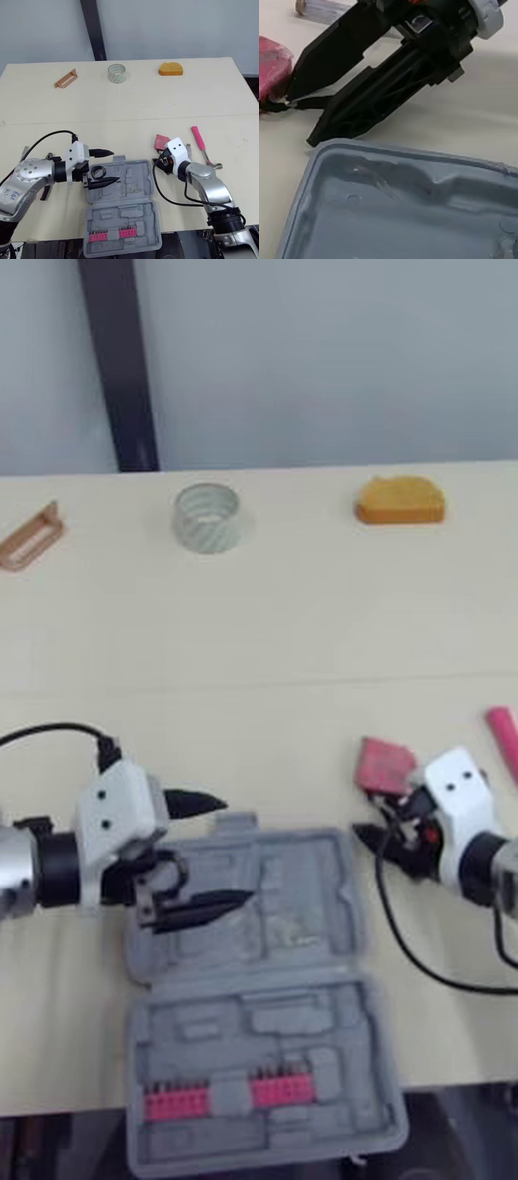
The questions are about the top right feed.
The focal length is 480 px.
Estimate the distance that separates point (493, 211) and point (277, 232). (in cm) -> My estimate is 10 centimetres.
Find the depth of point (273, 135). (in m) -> It's about 0.27 metres away.
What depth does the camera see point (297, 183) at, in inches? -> I'd estimate 10 inches.
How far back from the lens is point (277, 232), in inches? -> Roughly 9 inches from the viewpoint.
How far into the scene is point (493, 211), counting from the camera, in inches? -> 9 inches.
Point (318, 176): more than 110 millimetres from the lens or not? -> yep
